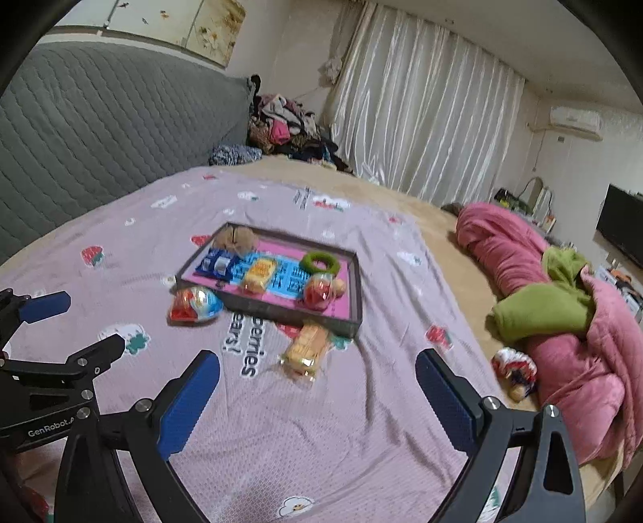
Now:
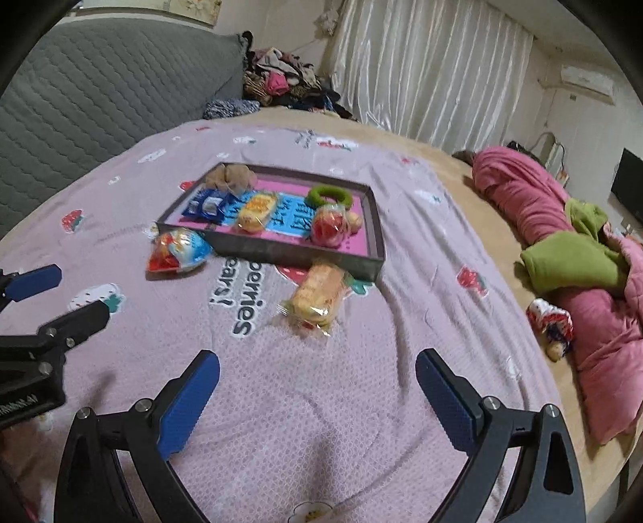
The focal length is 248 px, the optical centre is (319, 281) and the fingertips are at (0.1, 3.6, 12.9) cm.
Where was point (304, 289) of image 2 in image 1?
[296, 345]
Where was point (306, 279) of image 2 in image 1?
[298, 336]
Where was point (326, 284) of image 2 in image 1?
[313, 341]
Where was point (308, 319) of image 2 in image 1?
[298, 368]
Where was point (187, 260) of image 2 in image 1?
[203, 313]
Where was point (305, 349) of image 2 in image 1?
[296, 389]
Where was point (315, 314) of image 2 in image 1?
[304, 364]
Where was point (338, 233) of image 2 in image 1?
[325, 300]
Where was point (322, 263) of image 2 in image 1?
[311, 324]
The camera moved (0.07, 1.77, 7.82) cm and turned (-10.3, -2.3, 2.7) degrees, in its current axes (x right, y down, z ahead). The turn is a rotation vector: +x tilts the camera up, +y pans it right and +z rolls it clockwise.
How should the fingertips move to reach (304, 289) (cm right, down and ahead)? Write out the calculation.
In image 1: (296, 345)
Lens distortion: too large to triangulate
Depth by eye ~ 23.7 cm
Right of the camera = (x - centre x) * depth / focal length = (304 - 319) * 23.7 / 248 = -1.4 cm
Down from the camera = (y - centre y) * depth / focal length = (289 - 281) * 23.7 / 248 = 0.8 cm
From the fingertips = (right, down, depth) - fingertips = (-1.4, 0.8, 23.7) - (0.1, 3.6, 12.9) = (-1.5, -2.8, 10.8) cm
Would the fingertips close on that exact spot? no
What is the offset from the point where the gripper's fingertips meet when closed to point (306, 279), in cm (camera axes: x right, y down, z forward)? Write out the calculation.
In image 1: (298, 336)
Lens distortion: too large to triangulate
Depth by eye ~ 25.3 cm
Right of the camera = (x - centre x) * depth / focal length = (306 - 319) * 25.3 / 248 = -1.3 cm
Down from the camera = (y - centre y) * depth / focal length = (279 - 281) * 25.3 / 248 = -0.2 cm
From the fingertips = (right, down, depth) - fingertips = (-1.3, -0.2, 25.3) - (0.1, 3.6, 12.9) = (-1.4, -3.8, 12.4) cm
Would the fingertips close on that exact spot? no
